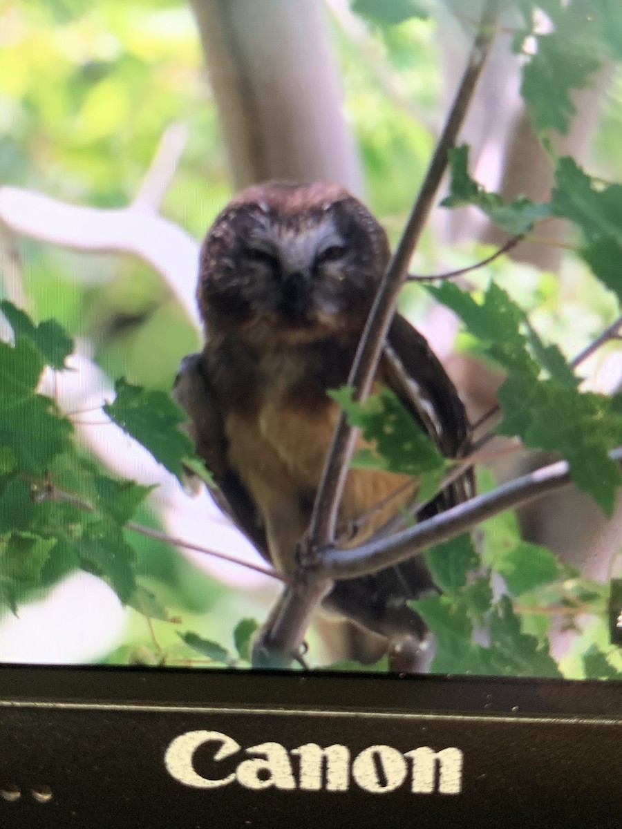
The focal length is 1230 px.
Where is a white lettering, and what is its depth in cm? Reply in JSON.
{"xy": [318, 766], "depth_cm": 5.4}
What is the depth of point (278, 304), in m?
0.06
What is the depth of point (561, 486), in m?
0.05
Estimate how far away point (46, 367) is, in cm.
5.2
